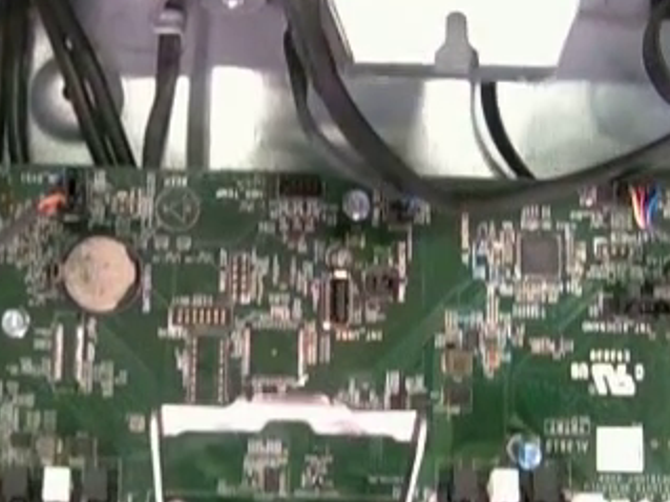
Checking point (x=303, y=419) against point (x=347, y=118), the farther from the camera turns out to be point (x=303, y=419).
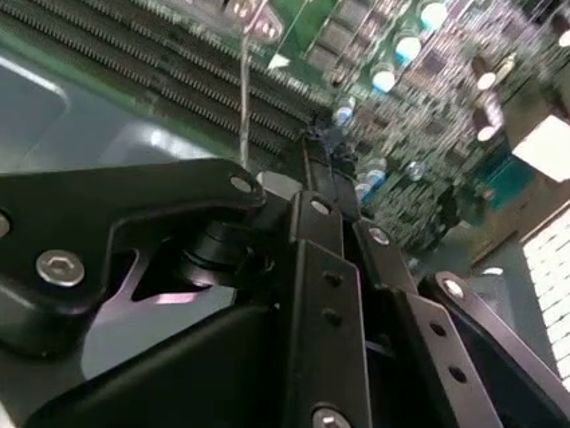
Checking point (x=348, y=242) against point (x=228, y=87), the farther from the camera turns out to be point (x=228, y=87).
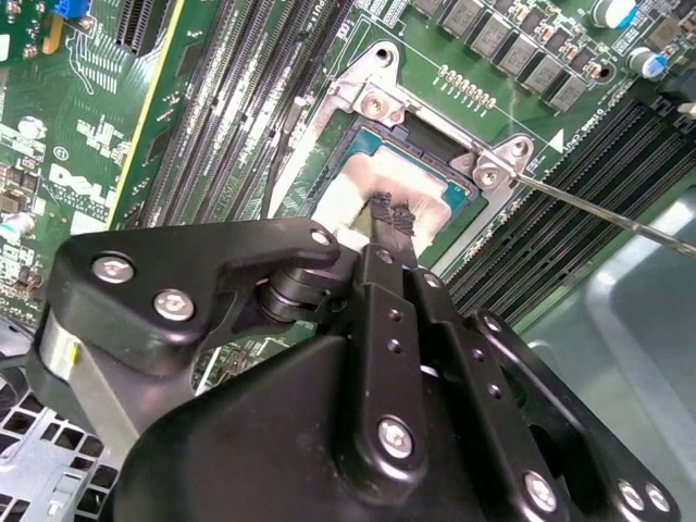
Checking point (x=293, y=119) against point (x=487, y=368), the farther from the camera turns out to be point (x=293, y=119).
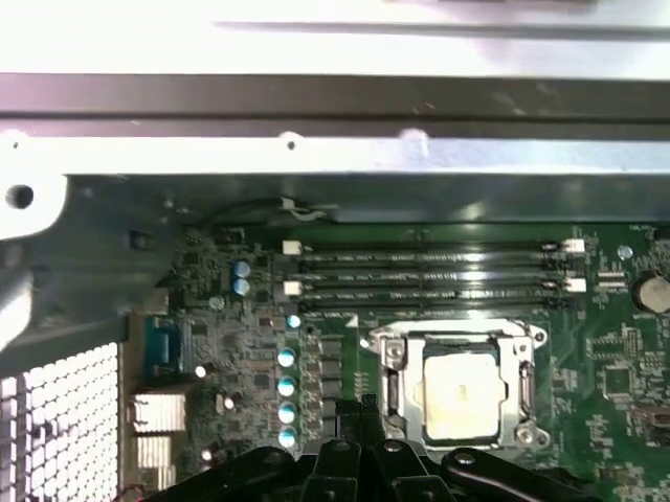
Checking point (x=77, y=369) against point (x=307, y=128), the farther from the camera turns out to be point (x=77, y=369).
